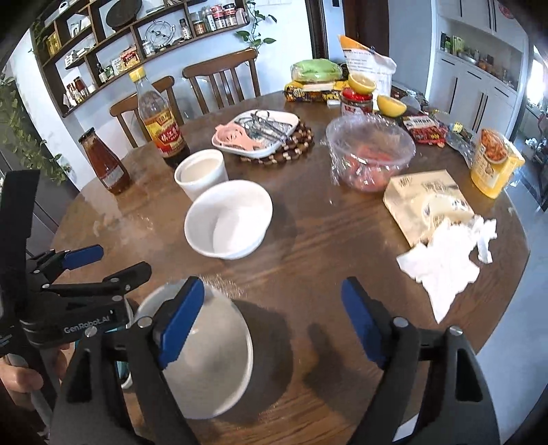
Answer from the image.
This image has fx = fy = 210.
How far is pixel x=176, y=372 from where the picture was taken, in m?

0.176 m

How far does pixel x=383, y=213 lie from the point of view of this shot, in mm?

277 mm

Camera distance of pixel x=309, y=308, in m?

0.219 m

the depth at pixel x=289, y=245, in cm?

27.1 cm

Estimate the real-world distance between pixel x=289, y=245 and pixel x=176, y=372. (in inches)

8.5 in

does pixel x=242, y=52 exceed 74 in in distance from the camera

no

